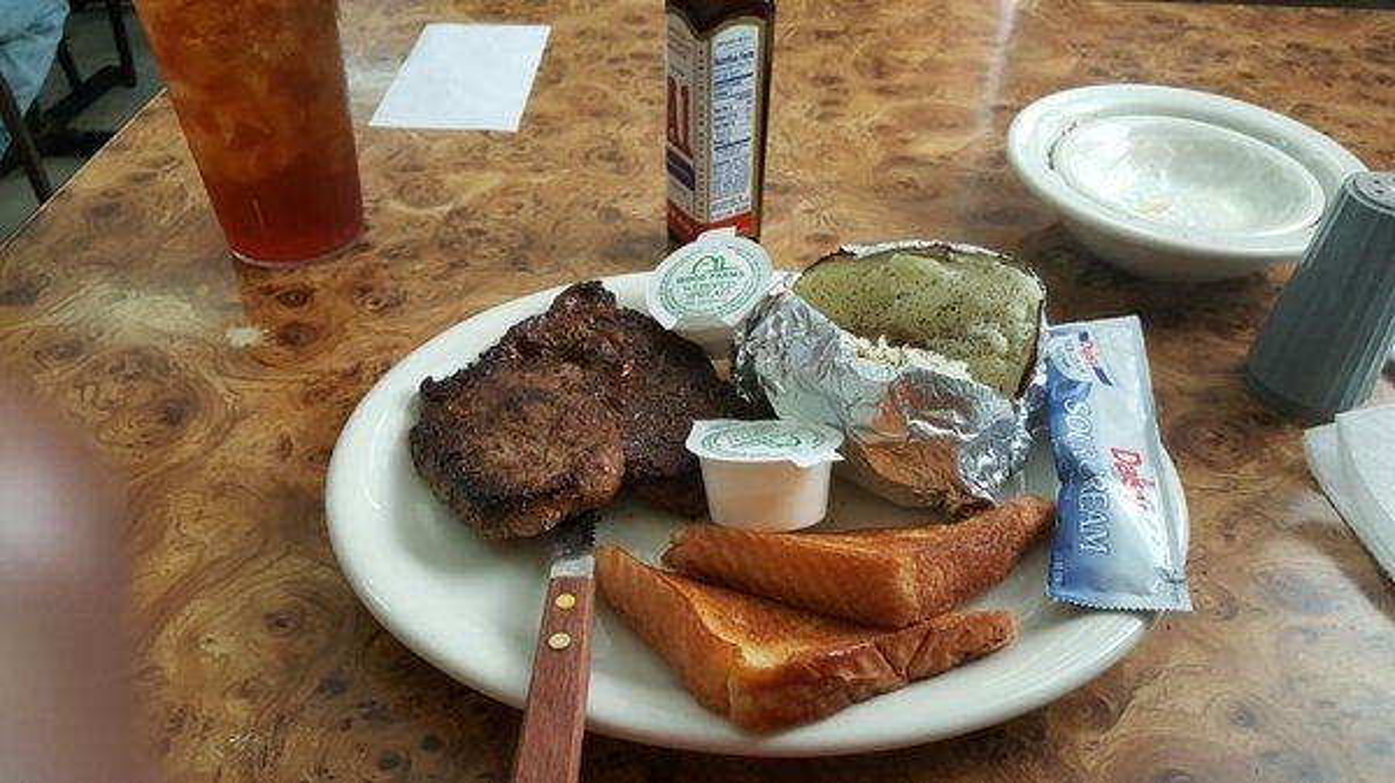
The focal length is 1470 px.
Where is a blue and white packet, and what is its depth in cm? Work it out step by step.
Pixel: (1110, 475)
Edge pixels: (1089, 321), (1128, 607)
Apparent size = sqrt((1128 - 1089)^2 + (607 - 321)^2) = 289 px
True size: about 10.4 cm
Distance from the camera = focal length * true size / apparent size = 1470 * 10.4 / 289 = 52.9 cm
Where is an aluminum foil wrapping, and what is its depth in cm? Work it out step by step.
Pixel: (889, 400)
Edge pixels: (742, 324), (1019, 465)
Apparent size = sqrt((1019 - 742)^2 + (465 - 324)^2) = 311 px
True size: about 11.3 cm
Distance from the camera = focal length * true size / apparent size = 1470 * 11.3 / 311 = 53.4 cm
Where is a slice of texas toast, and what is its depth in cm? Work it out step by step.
Pixel: (782, 644)
Edge pixels: (601, 593), (1005, 644)
Apparent size = sqrt((1005 - 601)^2 + (644 - 593)^2) = 407 px
True size: about 13.0 cm
Distance from the camera = focal length * true size / apparent size = 1470 * 13.0 / 407 = 47.0 cm
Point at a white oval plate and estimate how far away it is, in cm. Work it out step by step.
Pixel: (626, 677)
Edge pixels: (326, 509), (1093, 677)
Apparent size = sqrt((1093 - 326)^2 + (677 - 509)^2) = 785 px
True size: about 26.3 cm
Distance from the camera = focal length * true size / apparent size = 1470 * 26.3 / 785 = 49.2 cm
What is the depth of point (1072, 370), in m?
0.57
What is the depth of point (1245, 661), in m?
0.51
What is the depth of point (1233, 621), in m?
0.52
